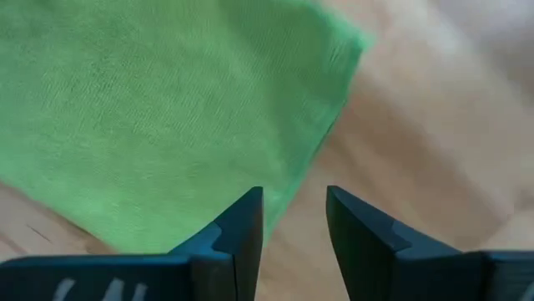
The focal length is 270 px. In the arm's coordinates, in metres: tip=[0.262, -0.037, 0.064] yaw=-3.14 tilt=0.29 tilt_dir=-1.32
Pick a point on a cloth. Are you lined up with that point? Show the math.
Cloth: pixel (167, 109)
Where the gripper would land: (294, 170)
Error right in the picture: about -0.086 m
Error up in the picture: about 0.041 m
Picture right, in the arm's axes = (cos(yaw), sin(yaw)) = (cos(-3.14), sin(-3.14)) = (-1.000, -0.002)
Picture up, in the arm's axes = (-sin(yaw), cos(yaw)) = (0.002, -1.000)
Move = error right * picture right + error up * picture up = -0.086 * (-1.000, -0.002) + 0.041 * (0.002, -1.000) = (0.086, -0.041) m
New position = tip + move = (0.262, -0.037) + (0.086, -0.041) = (0.348, -0.078) m
Length of the move = sqrt(0.086^2 + (-0.041)^2) = 0.095 m
Lined up (within 0.02 m)? 0.095 >= 0.02, so no
